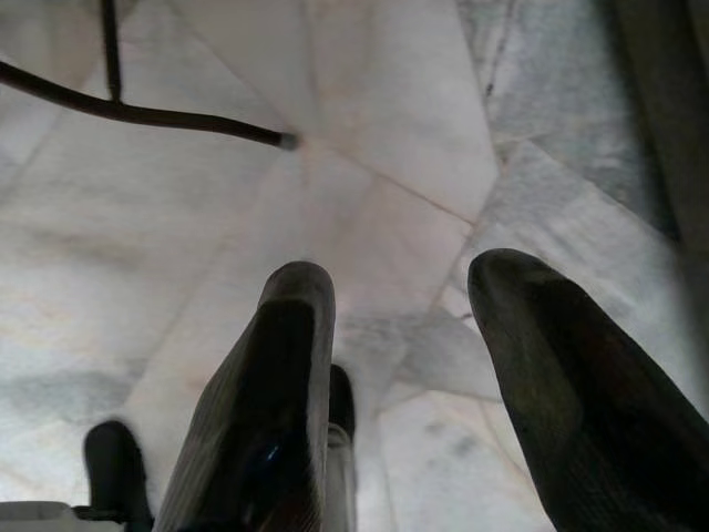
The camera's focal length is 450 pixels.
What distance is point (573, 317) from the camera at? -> 68 millimeters
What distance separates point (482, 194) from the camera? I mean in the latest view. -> 686 millimeters
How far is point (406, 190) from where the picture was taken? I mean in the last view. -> 683 millimeters
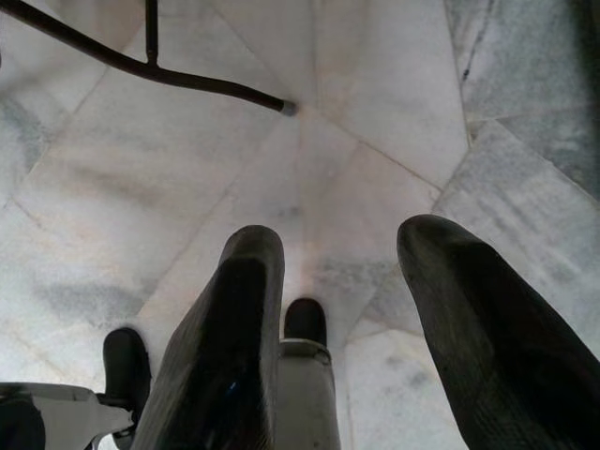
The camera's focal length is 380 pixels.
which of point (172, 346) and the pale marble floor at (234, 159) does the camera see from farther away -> The pale marble floor at (234, 159)
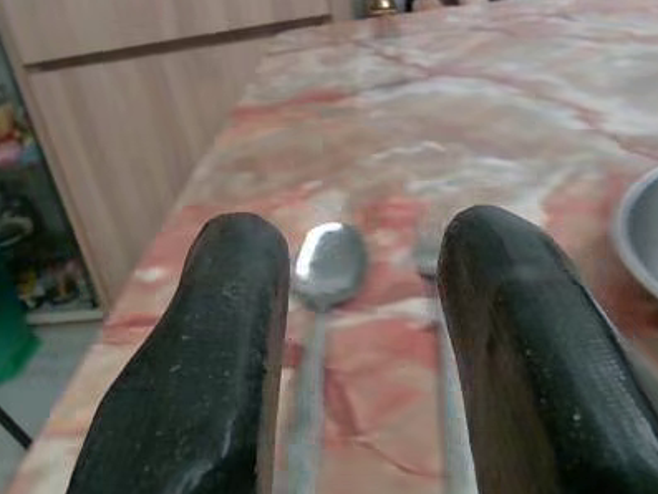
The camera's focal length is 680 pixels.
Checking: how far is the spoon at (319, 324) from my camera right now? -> 330 millimeters
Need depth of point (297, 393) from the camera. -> 288 millimeters
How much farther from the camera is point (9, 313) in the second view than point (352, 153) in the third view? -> 157 millimeters
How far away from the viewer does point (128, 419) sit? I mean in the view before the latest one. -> 576 millimeters
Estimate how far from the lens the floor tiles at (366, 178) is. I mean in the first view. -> 684 millimeters
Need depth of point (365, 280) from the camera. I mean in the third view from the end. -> 664 millimeters
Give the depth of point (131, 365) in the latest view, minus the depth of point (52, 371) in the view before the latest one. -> -596 millimeters
